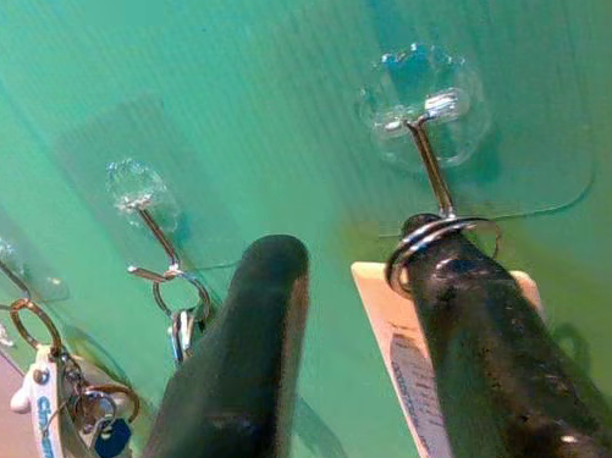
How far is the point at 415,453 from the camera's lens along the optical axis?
7.13 inches

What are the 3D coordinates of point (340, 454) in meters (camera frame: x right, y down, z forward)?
(0.014, 0.094, 0.204)

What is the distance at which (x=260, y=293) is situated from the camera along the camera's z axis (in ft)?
0.266

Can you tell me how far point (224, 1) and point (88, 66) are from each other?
0.167 feet

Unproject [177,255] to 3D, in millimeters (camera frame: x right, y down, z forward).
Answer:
(-44, 9, 170)

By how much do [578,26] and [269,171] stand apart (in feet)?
0.256

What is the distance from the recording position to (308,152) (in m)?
0.125

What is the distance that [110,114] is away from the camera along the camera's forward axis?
0.147 meters

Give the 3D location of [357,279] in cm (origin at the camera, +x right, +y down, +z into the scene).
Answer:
(1.4, 1.3, 13.2)

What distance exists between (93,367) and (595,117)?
237 mm

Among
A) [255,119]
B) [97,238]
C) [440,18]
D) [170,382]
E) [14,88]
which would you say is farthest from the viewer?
[97,238]

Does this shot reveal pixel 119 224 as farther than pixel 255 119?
Yes

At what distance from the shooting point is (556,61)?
0.091m

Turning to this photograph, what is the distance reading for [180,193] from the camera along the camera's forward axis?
154mm

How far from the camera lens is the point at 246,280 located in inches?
3.54

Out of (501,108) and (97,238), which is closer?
(501,108)

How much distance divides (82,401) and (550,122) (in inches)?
9.07

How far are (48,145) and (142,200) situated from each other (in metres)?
0.038

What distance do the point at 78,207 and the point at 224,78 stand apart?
88 mm

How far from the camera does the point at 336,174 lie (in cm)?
12.5

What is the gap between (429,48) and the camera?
0.099 m

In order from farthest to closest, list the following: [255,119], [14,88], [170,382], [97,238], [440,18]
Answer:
[97,238] > [14,88] > [255,119] > [440,18] > [170,382]
